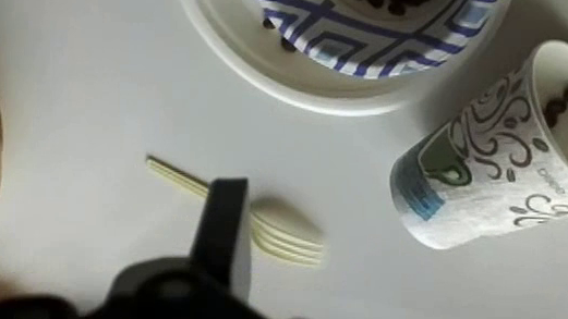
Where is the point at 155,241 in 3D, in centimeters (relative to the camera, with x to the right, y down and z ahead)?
(-10.1, 6.4, 64.3)

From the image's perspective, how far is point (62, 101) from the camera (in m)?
0.627

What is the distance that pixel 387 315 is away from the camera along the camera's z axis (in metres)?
0.558

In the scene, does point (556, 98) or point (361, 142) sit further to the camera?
point (361, 142)

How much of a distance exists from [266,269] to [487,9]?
0.916ft

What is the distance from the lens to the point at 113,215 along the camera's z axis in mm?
654

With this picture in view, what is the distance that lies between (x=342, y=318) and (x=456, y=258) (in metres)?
0.109

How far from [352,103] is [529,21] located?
0.114 m

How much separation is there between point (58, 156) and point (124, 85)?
0.356 ft

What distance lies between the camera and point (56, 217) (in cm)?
69.1

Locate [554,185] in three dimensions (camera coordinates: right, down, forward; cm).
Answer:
(12.6, 1.2, 37.0)

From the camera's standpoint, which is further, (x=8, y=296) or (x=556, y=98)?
(x=8, y=296)

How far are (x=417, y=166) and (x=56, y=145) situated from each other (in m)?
0.335

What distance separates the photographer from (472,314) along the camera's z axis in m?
0.523

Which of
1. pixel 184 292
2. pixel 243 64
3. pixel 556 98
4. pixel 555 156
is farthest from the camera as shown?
pixel 243 64

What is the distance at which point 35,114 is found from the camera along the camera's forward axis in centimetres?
64.9

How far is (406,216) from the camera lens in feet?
1.461

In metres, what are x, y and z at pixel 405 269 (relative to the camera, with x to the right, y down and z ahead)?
(0.081, 0.073, 0.534)

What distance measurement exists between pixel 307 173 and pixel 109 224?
205mm

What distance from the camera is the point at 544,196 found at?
0.378 metres

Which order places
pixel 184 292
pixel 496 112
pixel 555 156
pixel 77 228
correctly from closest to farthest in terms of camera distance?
pixel 184 292 < pixel 555 156 < pixel 496 112 < pixel 77 228

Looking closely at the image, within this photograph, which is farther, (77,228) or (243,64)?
(77,228)

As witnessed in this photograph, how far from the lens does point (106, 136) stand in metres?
0.620
